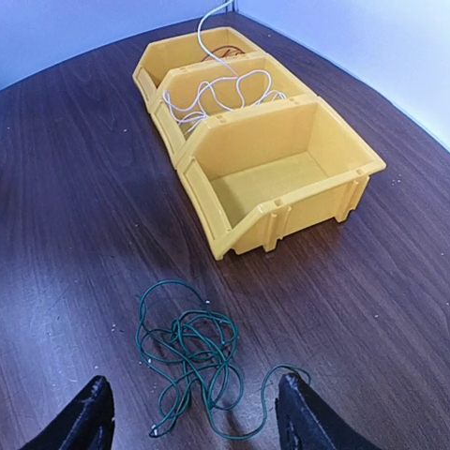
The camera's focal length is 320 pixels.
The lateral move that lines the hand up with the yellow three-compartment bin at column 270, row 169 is 92 mm right.
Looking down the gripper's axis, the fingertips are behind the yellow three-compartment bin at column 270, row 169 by 299 mm.
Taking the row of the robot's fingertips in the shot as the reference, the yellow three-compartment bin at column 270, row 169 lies above it.
